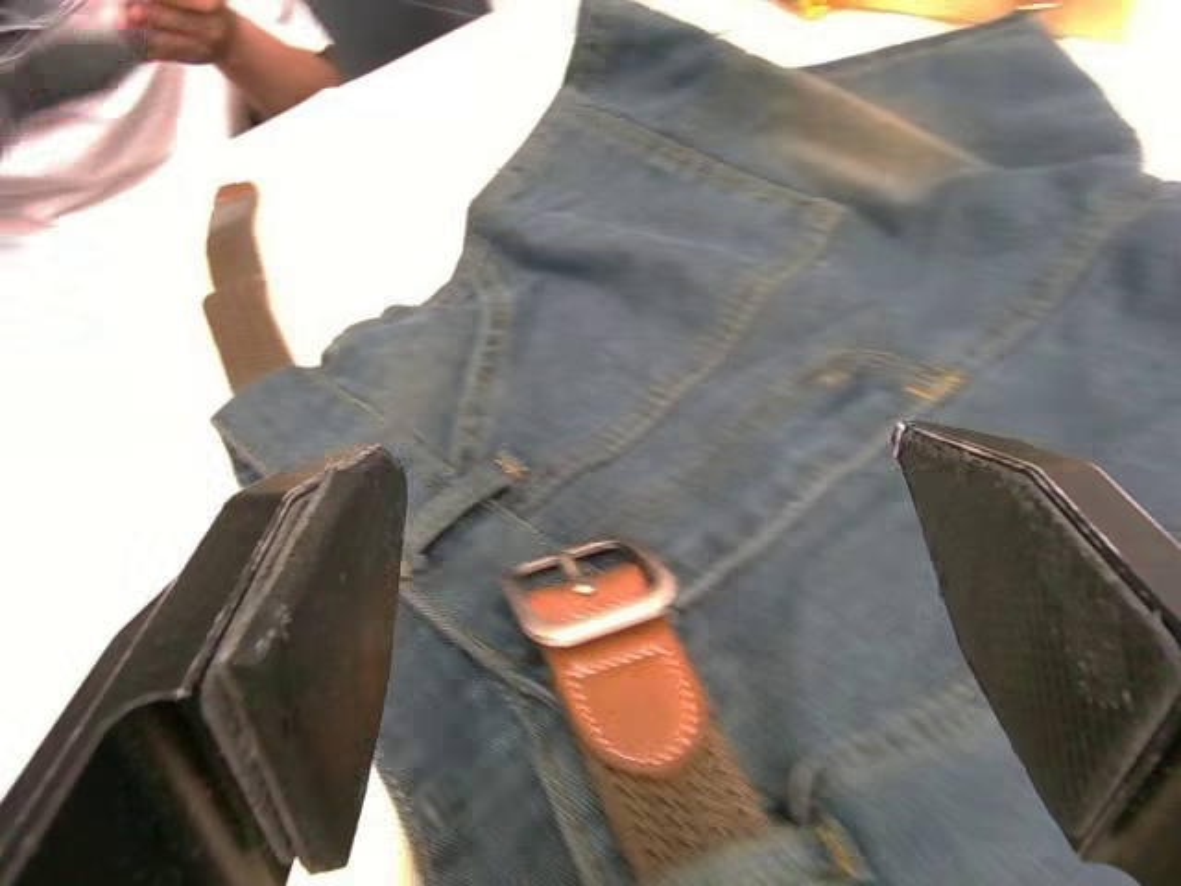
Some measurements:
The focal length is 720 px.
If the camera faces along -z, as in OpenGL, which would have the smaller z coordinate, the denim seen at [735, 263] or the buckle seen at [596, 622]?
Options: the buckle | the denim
the denim
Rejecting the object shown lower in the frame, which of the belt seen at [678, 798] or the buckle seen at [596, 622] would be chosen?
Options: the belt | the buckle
the buckle
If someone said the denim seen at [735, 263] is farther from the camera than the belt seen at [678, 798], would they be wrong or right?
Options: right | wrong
right
